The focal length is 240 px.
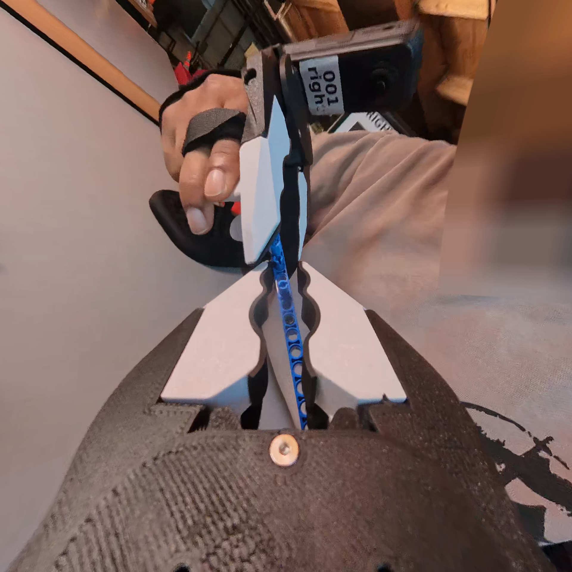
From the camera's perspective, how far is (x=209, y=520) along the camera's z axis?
0.041 meters

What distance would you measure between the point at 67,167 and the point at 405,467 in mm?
341

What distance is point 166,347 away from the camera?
3.08 inches

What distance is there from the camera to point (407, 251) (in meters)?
0.251

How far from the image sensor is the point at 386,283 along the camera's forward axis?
0.245 meters

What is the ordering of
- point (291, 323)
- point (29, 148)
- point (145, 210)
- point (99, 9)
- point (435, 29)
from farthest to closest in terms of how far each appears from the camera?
point (435, 29) → point (99, 9) → point (145, 210) → point (29, 148) → point (291, 323)

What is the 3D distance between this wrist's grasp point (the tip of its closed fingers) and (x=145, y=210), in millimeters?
226

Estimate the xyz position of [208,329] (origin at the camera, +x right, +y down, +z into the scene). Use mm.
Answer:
(-28, 16, 86)

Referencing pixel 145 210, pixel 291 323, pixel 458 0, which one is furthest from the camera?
pixel 458 0

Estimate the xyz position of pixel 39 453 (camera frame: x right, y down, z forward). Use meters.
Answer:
(-0.111, 0.075, 0.108)

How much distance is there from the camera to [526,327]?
0.607ft

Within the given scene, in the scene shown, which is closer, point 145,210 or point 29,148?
point 29,148

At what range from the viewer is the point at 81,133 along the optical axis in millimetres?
290

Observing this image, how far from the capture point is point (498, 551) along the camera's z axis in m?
0.038

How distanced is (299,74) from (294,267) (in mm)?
148

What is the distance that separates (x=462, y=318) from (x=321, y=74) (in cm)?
22.1

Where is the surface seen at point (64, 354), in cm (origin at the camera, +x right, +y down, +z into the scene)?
(-12.7, 3.9, 13.8)

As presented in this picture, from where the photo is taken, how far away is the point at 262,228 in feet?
0.392

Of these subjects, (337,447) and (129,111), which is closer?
(337,447)

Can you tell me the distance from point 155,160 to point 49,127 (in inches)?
5.83

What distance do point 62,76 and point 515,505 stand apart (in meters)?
0.680

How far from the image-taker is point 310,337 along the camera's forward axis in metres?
0.083

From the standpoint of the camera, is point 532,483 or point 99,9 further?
point 99,9

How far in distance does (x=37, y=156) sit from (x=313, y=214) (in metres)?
0.321

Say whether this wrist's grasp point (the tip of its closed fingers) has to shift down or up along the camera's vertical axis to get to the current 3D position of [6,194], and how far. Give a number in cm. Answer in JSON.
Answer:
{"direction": "up", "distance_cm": 5.2}

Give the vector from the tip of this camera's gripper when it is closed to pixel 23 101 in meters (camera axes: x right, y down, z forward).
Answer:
(-0.275, -0.179, 0.099)

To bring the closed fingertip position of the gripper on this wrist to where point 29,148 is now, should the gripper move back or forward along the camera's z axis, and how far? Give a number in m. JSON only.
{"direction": "forward", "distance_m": 0.065}
